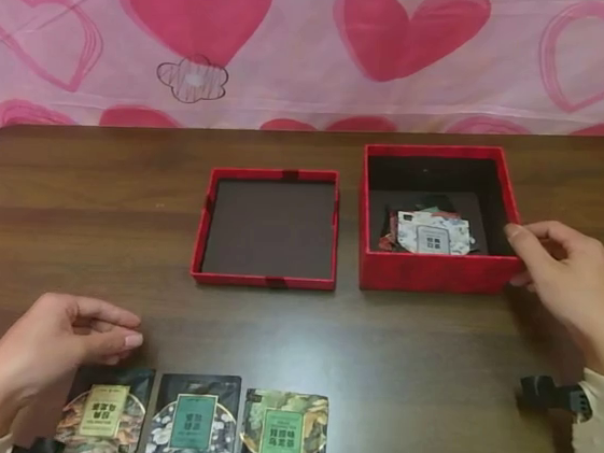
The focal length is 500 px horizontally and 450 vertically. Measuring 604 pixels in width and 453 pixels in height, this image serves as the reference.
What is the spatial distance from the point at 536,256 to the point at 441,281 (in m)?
0.100

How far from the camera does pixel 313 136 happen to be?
685 mm

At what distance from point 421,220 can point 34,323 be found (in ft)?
1.306

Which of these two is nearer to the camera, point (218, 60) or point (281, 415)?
point (281, 415)

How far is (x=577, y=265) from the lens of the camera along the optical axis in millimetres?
429

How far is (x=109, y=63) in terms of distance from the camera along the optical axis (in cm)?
57.7

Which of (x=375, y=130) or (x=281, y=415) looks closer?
(x=281, y=415)

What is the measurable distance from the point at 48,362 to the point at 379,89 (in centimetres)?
46.4

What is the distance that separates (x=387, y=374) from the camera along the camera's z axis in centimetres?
50.2

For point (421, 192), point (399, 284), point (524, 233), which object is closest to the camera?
point (524, 233)

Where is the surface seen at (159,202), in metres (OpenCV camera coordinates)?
(-0.178, -0.034, 0.622)

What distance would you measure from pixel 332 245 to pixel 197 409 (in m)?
0.223

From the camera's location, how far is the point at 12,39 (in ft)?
1.874

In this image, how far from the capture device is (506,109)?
2.020ft

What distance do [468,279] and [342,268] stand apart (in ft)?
0.461

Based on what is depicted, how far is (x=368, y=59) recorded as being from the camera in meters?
0.548

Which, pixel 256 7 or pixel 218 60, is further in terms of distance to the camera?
pixel 218 60

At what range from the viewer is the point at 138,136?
2.272 feet

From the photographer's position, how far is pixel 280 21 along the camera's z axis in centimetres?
50.9

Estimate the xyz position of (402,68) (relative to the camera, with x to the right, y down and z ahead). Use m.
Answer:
(0.114, -0.201, 0.556)

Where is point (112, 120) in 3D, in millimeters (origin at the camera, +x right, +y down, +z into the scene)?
(-264, -166, 680)

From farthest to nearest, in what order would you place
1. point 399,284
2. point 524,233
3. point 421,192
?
point 421,192, point 399,284, point 524,233

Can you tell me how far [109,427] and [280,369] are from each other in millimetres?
166
